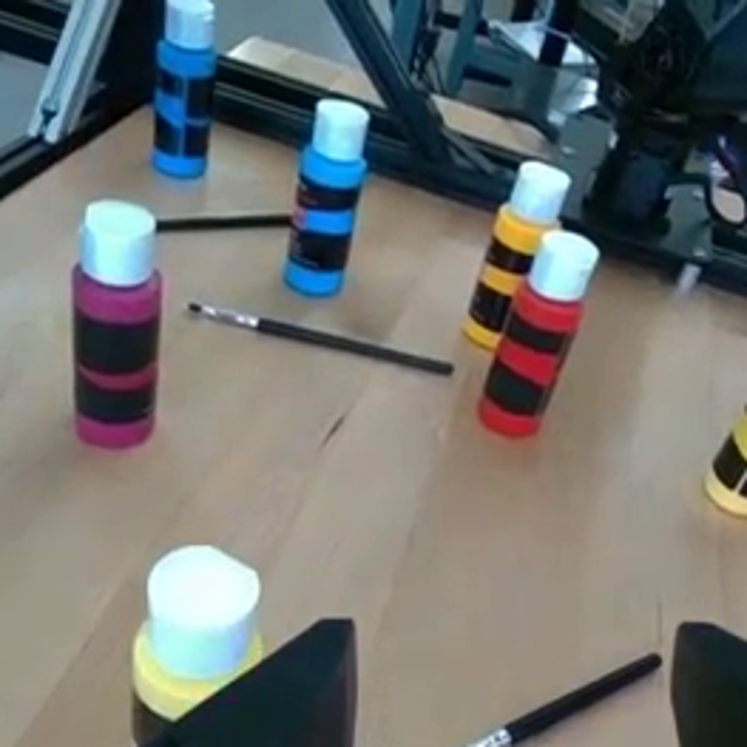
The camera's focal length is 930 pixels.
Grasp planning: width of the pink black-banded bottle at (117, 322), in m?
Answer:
0.033 m
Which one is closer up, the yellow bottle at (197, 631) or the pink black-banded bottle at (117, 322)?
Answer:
the yellow bottle
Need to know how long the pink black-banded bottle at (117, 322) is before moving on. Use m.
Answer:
0.102 m
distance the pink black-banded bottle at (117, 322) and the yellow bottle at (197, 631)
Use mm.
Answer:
177 mm
